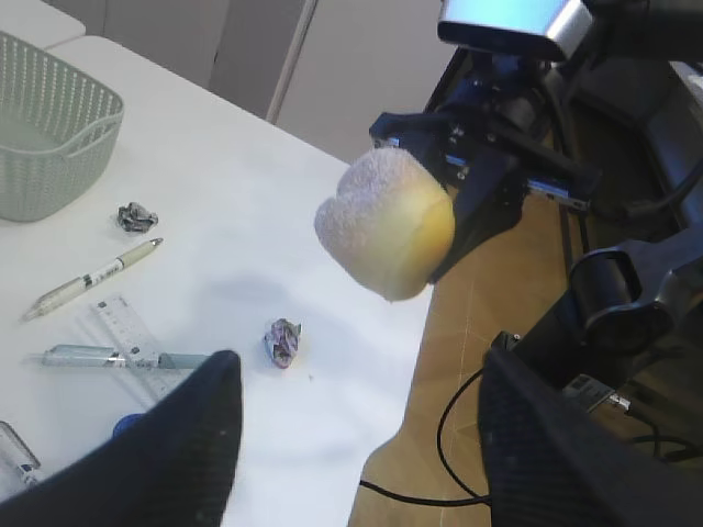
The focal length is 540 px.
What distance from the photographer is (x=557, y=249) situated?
2.410 m

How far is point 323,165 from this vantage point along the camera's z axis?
2.595 feet

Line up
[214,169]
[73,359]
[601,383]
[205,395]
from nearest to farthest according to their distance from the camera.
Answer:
[205,395] < [73,359] < [601,383] < [214,169]

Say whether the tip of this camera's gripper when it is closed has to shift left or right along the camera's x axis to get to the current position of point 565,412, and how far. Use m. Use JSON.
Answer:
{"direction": "right", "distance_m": 0.033}

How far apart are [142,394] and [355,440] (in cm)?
18.4

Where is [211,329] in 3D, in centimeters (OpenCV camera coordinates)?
(-13.1, 7.8, 50.3)

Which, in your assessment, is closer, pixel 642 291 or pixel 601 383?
pixel 642 291

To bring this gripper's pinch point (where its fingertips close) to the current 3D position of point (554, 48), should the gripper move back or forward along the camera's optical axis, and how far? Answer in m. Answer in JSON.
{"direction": "forward", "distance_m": 0.135}

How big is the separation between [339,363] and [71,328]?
240 millimetres

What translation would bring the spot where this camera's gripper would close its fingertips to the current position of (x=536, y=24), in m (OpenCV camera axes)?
(0.083, -0.134, 0.131)

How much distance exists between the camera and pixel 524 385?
0.099m

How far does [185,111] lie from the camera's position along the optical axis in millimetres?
749

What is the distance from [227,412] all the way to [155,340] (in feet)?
1.249

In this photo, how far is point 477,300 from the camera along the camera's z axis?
6.279 feet

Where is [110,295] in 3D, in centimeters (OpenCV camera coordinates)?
(-20.6, 4.3, 46.3)

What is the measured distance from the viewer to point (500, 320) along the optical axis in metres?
1.889

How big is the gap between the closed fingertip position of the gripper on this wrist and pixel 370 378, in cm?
42.8

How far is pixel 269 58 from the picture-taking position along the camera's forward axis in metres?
1.586

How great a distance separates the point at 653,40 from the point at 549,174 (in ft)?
0.308

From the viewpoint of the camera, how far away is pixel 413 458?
4.452ft

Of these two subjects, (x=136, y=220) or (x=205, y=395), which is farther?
(x=136, y=220)

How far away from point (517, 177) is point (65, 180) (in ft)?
1.357

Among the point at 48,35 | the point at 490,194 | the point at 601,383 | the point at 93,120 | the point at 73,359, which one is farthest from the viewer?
the point at 48,35

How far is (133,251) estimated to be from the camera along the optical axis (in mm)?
522

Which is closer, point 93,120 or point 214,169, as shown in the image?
point 93,120

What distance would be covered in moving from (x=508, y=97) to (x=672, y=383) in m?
1.982

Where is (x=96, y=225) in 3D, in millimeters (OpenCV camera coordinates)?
(-254, -20, 539)
